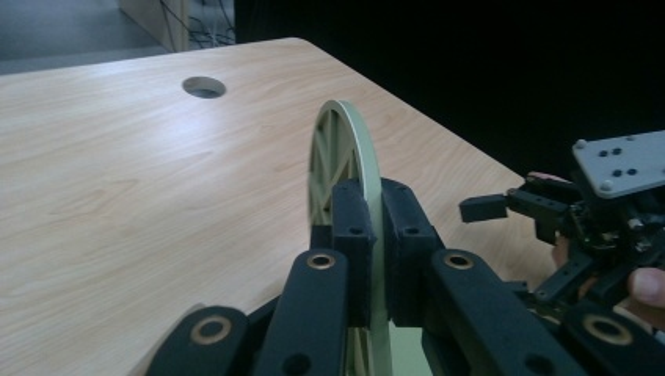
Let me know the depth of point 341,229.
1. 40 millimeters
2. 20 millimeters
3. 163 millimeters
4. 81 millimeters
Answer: 4.
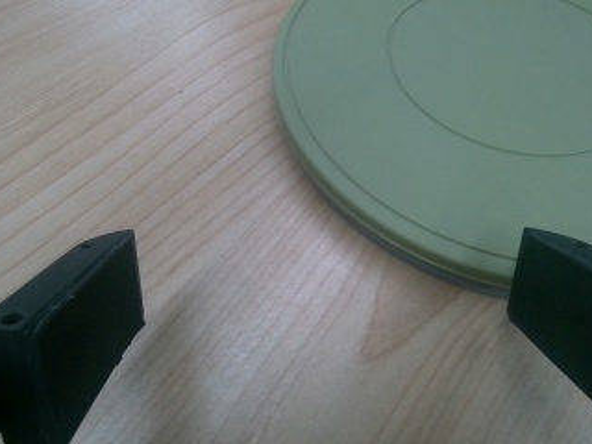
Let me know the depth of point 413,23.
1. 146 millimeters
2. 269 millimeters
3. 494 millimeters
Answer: 1.
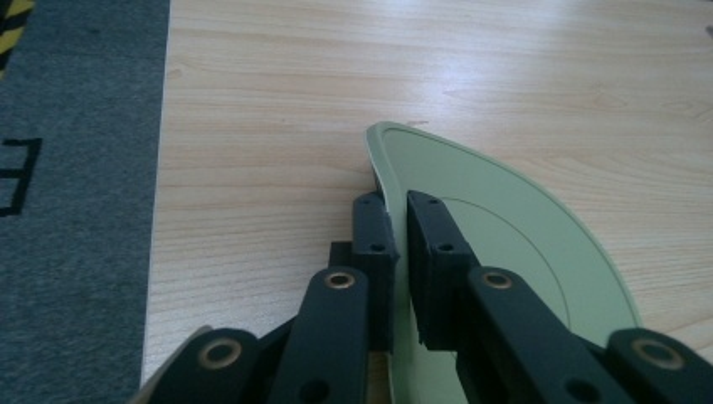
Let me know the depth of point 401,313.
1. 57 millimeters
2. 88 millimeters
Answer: 2.
